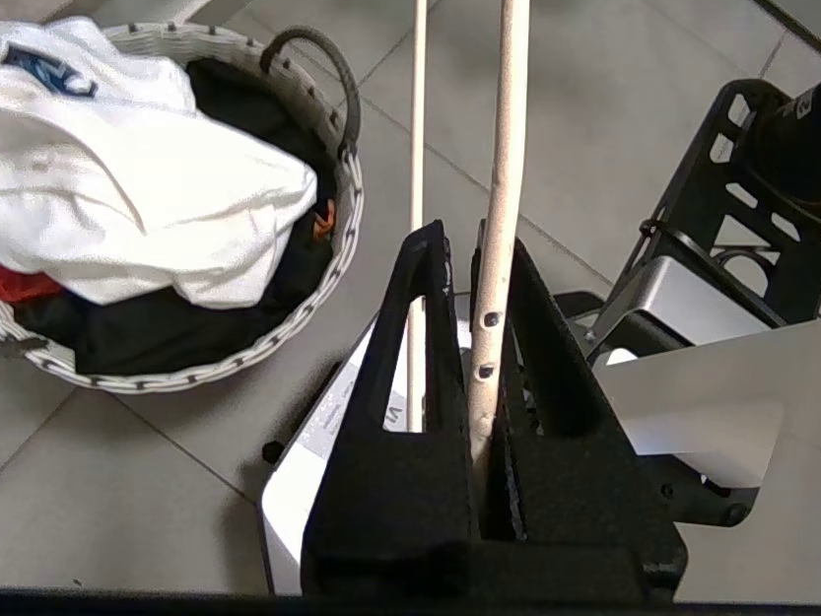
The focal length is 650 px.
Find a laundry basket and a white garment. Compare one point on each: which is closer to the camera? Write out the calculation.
Laundry basket: pixel (185, 42), depth: about 64.2 cm
White garment: pixel (119, 195), depth: about 49.3 cm
Comparison: 49.3 < 64.2
Answer: white garment
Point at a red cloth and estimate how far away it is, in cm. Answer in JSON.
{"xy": [14, 287], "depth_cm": 54.1}
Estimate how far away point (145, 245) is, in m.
0.500
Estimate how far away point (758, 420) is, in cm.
29.7
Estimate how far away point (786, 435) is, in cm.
26.5
